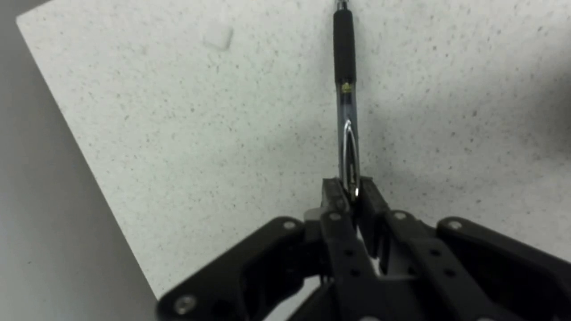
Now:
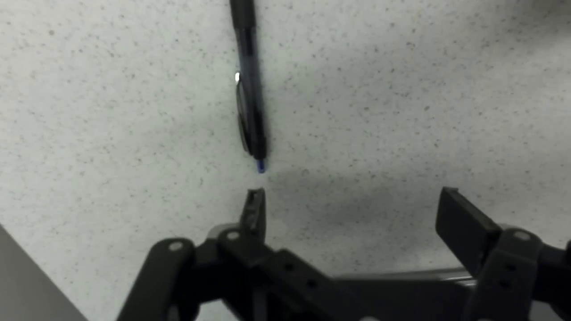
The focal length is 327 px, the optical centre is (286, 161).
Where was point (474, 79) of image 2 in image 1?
[524, 184]
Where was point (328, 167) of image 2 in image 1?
hidden
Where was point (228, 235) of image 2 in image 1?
on the gripper
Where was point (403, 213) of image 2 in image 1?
hidden
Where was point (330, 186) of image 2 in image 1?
hidden
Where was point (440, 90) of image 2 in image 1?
[492, 188]
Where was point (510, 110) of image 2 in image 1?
[558, 214]
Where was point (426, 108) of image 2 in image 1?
[478, 201]
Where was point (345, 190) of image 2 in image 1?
hidden
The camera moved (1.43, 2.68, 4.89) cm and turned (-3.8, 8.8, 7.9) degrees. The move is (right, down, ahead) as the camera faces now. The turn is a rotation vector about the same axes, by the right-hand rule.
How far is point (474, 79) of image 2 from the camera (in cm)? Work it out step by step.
Match in image 1: (524, 184)
Lens distortion: small
Without the rotation = (524, 184) rotated by (3.8, -8.8, -7.9) degrees = (454, 135)
Parallax in y = 135 − 79 = 56 px
Pixels from centre = 135 − 161 = -26 px
Depth = (focal length × move down − pixels from centre × move ahead) ÷ parallax = (327 × 2.68 − (-26) × 4.89) ÷ 56 = (876.36 − (-127.14)) ÷ 56 = 1003.5 ÷ 56 = 17.9 cm
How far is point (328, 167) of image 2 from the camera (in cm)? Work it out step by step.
Match in image 1: hidden, so can't triangulate
Depth by eye ≈ 20.4 cm
